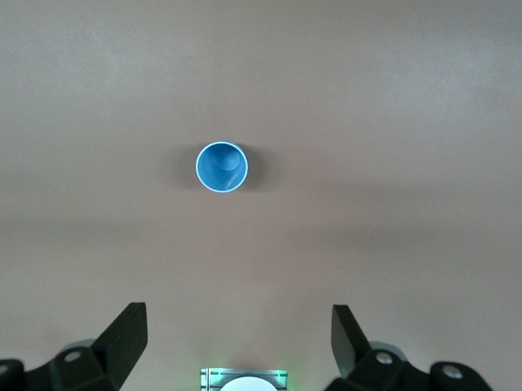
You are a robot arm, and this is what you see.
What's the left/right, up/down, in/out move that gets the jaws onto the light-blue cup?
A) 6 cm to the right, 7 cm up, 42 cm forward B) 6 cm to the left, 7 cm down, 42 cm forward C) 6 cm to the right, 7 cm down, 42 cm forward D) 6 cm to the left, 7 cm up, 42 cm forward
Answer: D
